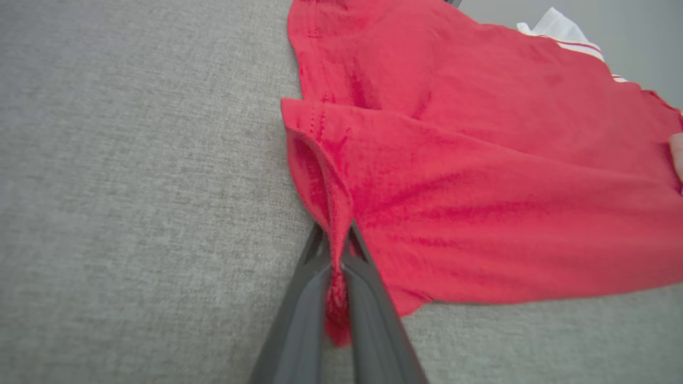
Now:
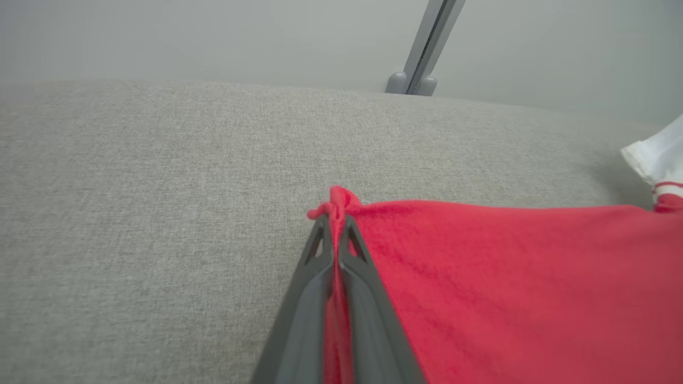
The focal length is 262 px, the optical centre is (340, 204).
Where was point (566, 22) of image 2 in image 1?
out of view
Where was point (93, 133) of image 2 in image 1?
out of view
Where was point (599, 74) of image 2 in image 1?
[612, 53]
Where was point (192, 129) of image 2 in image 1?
out of view
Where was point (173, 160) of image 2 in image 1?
out of view
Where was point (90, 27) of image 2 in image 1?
out of view
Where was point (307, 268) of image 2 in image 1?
on the gripper
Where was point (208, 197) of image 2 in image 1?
out of view
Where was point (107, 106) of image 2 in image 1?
out of view
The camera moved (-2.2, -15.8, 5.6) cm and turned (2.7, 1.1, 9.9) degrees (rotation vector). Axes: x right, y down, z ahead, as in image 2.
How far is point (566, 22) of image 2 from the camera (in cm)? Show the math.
In image 1: out of view, so can't triangulate
Depth by eye ≈ 51.2 cm
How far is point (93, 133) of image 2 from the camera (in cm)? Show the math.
In image 1: out of view, so can't triangulate
Depth by eye ≈ 17.0 cm
